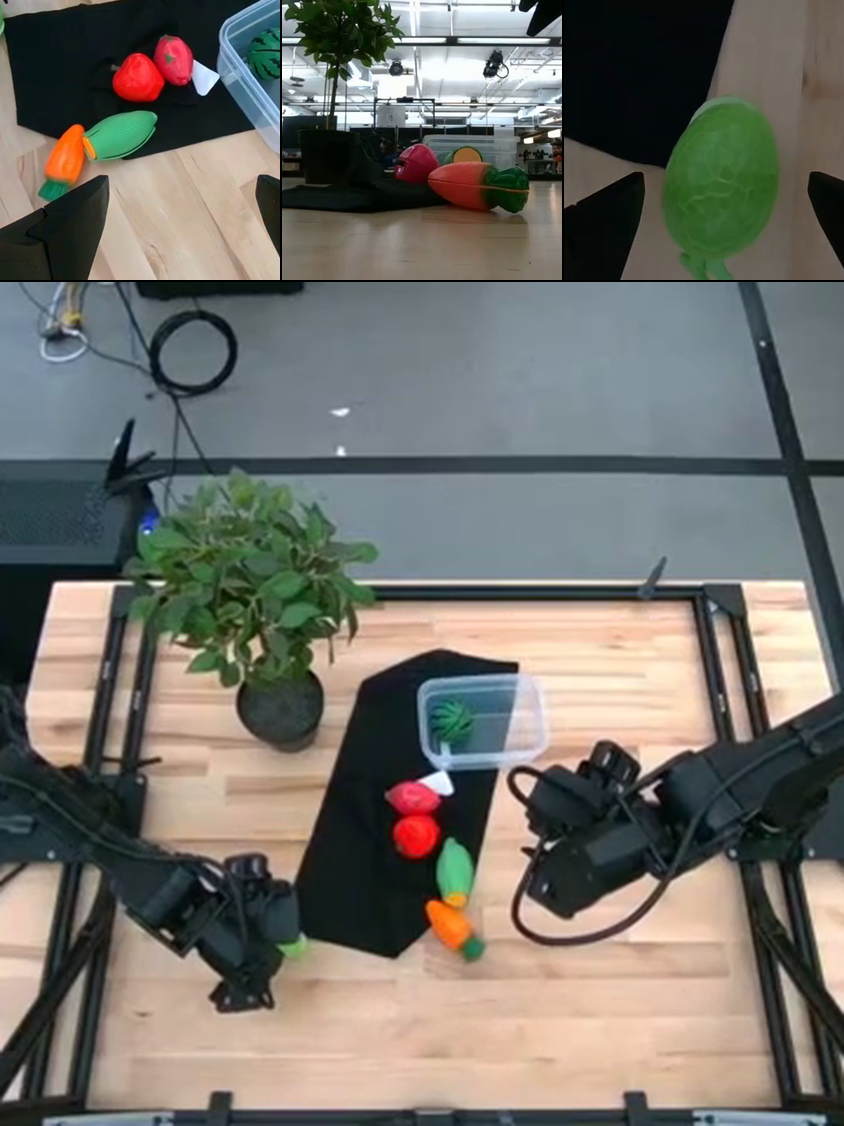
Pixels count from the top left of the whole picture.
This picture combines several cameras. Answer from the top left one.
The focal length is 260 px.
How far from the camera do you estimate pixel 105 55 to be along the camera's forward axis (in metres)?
0.349

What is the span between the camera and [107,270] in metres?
0.297

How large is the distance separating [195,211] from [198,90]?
0.504ft

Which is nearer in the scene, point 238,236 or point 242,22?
point 242,22

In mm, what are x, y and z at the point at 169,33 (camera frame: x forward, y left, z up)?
(352, -40, 147)

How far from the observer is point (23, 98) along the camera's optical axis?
0.344 meters

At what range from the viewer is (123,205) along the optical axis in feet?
1.028

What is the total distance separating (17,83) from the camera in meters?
0.352

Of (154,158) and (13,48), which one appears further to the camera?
(13,48)

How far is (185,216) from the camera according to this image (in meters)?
0.308

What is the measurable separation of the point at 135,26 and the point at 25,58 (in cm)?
15.3

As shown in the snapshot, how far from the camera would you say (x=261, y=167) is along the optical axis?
319 millimetres

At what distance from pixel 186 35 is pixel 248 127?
153mm

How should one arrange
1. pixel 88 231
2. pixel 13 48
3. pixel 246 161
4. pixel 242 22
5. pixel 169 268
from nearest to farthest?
pixel 88 231 → pixel 242 22 → pixel 169 268 → pixel 246 161 → pixel 13 48

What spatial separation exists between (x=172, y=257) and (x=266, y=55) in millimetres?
260

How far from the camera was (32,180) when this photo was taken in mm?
324

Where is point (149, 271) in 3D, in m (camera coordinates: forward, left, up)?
(0.295, -0.012, -0.152)
